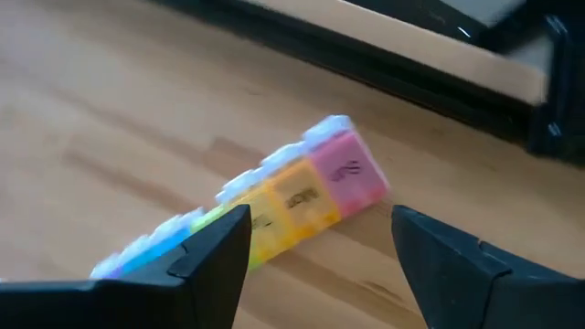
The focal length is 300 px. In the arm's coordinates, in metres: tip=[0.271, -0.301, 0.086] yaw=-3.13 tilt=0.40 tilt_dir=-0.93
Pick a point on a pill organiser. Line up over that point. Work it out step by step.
Pill organiser: pixel (317, 181)
Going straight down, the gripper lands at: (343, 193)
Offset right in the image ≈ -0.015 m
Offset up in the image ≈ 0.007 m
Image right, in the arm's axes = (cos(yaw), sin(yaw)) = (cos(-3.13), sin(-3.13)) = (-1.000, -0.012)
Image up, in the arm's axes = (-sin(yaw), cos(yaw)) = (0.012, -1.000)
Move = offset right × image right + offset up × image up = -0.015 × (-1.000, -0.012) + 0.007 × (0.012, -1.000) = (0.015, -0.007) m
New position = tip + move = (0.271, -0.301) + (0.015, -0.007) = (0.286, -0.308) m
Distance to move = √(0.015² + (-0.007)²) = 0.017 m
Lined up already (within 0.02 m)? 0.017 < 0.02, so yes
